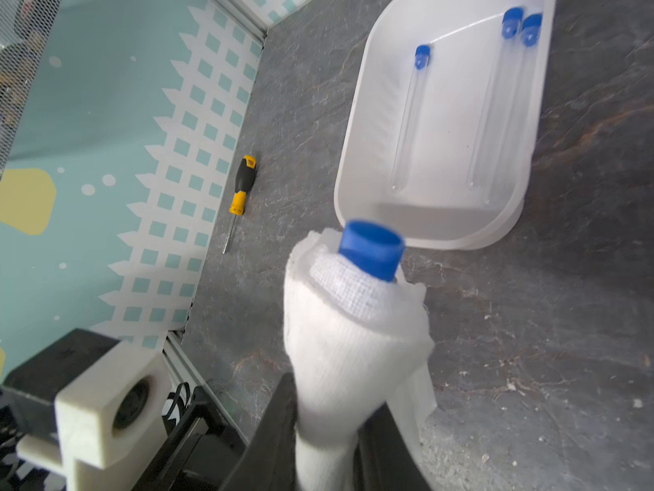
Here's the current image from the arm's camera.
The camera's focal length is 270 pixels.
distance from camera to point (410, 202)? No need to be exact. 264 mm
Tell me the distance between point (410, 202) and point (522, 442). No need to be exact. 184 mm
Need depth of point (335, 332) from the camera. No need to be exact. 71 mm
Point (306, 275) is how far from point (207, 190)? No need to be exact. 647 mm
Distance of point (207, 190) from the lens? No need to be exact. 646 mm
I want to know how far point (522, 442) is from the camera. No need to be exact. 185 mm
